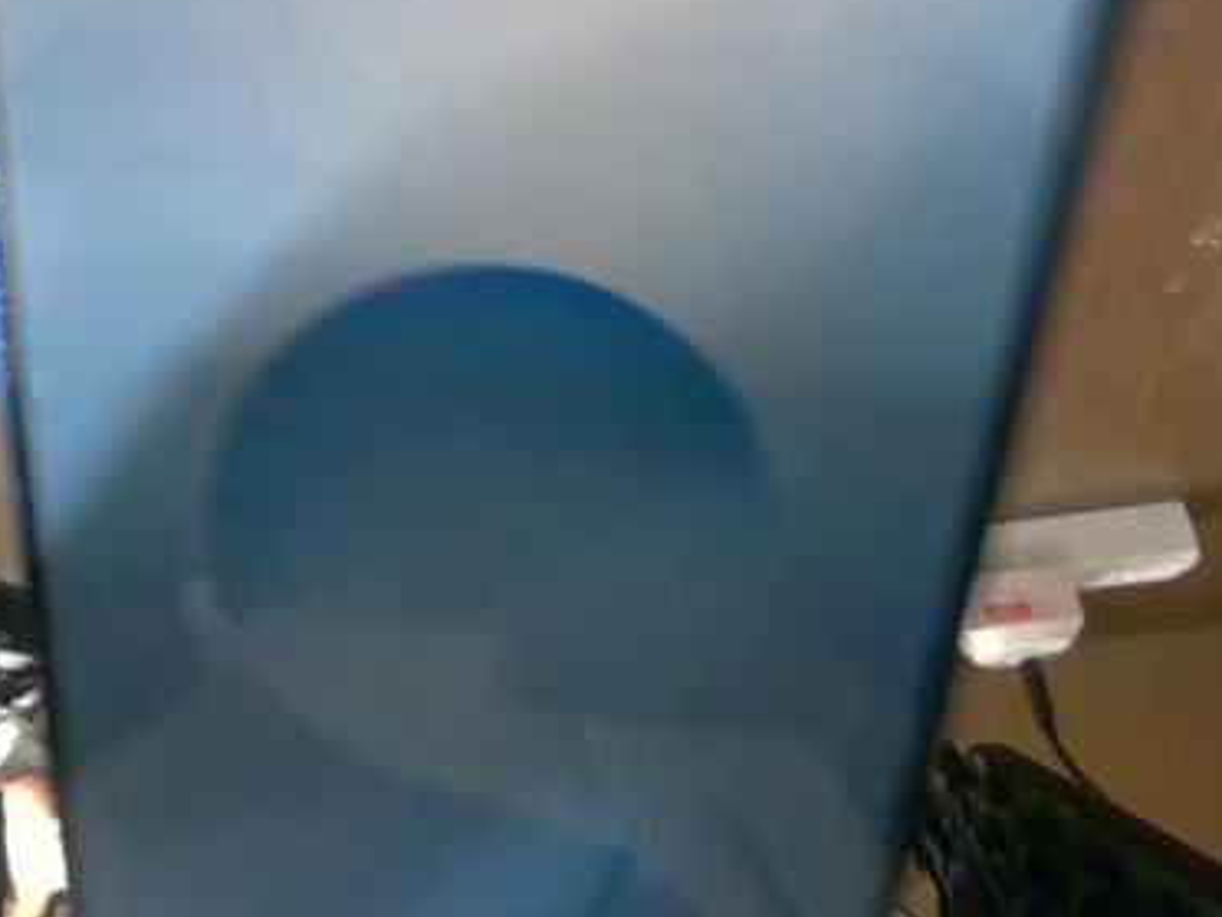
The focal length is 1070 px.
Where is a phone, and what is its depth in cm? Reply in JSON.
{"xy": [523, 146], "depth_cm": 6.7}
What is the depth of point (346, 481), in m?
0.077
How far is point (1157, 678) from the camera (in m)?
0.804
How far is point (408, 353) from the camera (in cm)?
7.3
